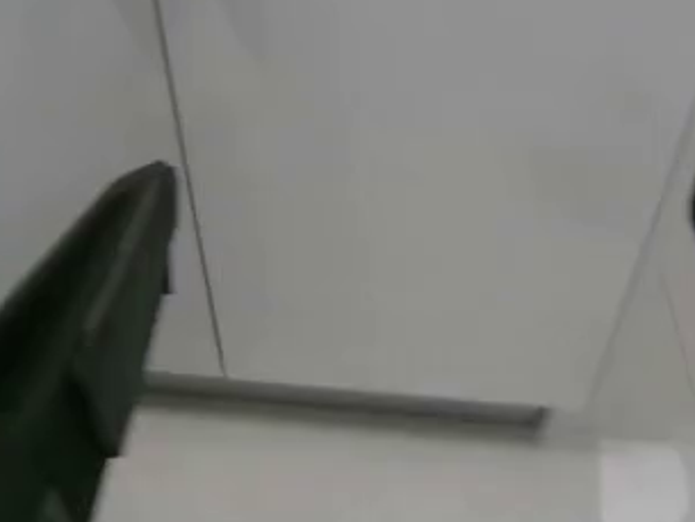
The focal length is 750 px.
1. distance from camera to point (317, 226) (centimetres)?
68.1 centimetres
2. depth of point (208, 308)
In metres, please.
0.789 metres
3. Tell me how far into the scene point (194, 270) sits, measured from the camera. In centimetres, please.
74.6 centimetres
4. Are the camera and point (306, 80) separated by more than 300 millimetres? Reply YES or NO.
YES
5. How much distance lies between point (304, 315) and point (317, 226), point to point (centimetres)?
13.5 centimetres
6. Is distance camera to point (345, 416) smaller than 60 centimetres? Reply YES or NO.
NO
